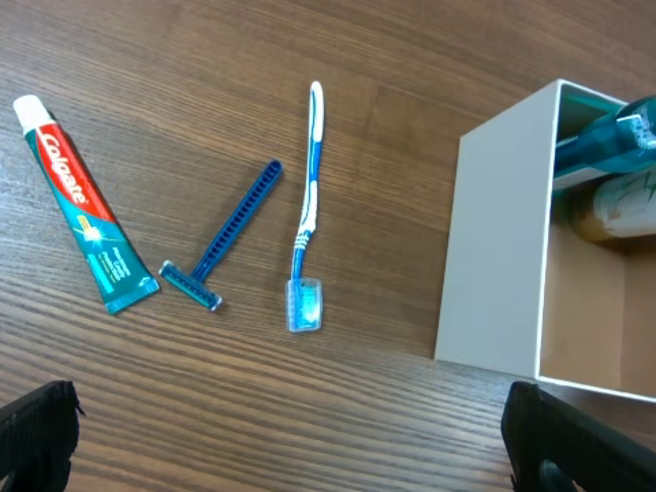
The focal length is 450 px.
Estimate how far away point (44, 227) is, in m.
0.281
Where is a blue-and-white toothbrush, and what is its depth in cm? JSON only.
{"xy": [302, 287], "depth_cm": 31.2}
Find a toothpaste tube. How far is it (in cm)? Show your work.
Location: (126, 282)
Endpoints: (32, 95), (135, 301)
Size in the image = sqrt((135 - 32)^2 + (301 - 95)^2) = 230 px
True size: about 14.4 cm
Depth = focal length * true size / size in the image = 450 * 14.4 / 230 = 28.2 cm
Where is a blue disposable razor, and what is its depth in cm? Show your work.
Location: (187, 282)
Endpoints: (186, 292), (273, 160)
Size in the image = sqrt((273 - 186)^2 + (292 - 160)^2) = 158 px
True size: about 11.0 cm
Depth = focal length * true size / size in the image = 450 * 11.0 / 158 = 31.3 cm
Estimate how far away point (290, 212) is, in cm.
32.4
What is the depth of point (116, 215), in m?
0.294
